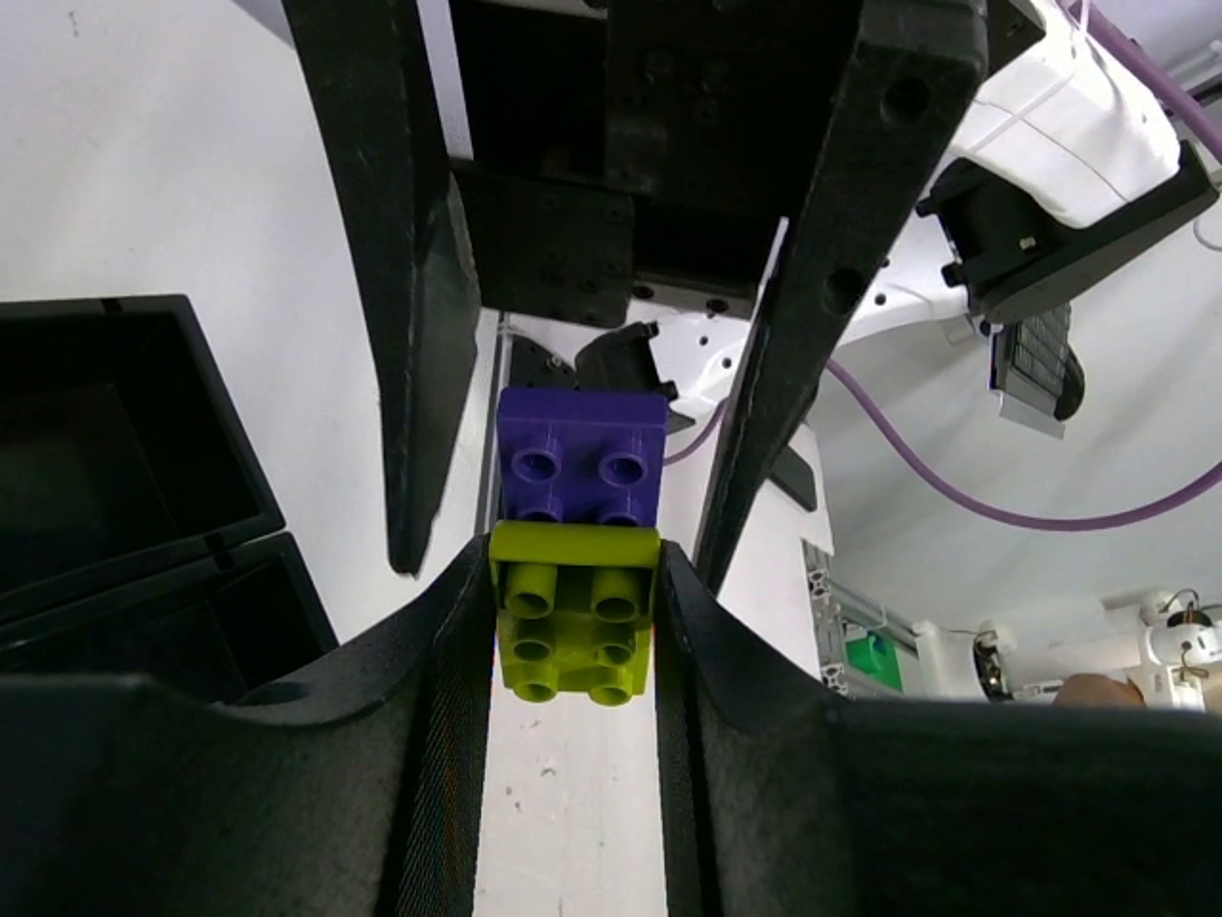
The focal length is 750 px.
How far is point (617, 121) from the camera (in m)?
0.14
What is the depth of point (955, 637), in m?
1.13
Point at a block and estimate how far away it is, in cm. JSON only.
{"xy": [579, 449], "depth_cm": 13.7}
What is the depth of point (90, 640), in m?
0.33
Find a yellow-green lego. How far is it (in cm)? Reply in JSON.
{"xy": [575, 583], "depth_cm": 11.9}
